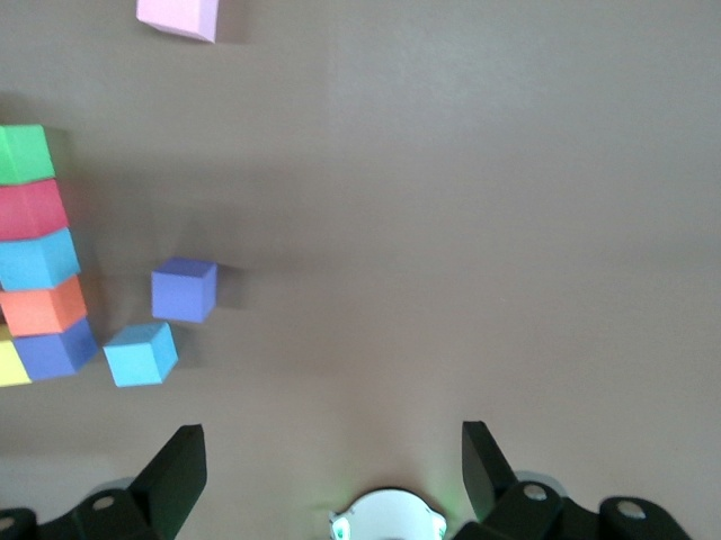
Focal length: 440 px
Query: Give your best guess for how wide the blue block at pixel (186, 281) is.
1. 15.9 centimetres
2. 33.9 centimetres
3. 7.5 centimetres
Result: 3
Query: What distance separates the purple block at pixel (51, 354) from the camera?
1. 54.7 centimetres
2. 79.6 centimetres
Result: 1
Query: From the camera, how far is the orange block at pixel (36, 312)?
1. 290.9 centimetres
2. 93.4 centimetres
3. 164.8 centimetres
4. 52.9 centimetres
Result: 4
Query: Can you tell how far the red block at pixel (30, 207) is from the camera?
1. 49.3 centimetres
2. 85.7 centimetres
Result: 1
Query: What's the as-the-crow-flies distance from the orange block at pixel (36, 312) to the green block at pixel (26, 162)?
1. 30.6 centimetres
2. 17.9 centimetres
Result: 2
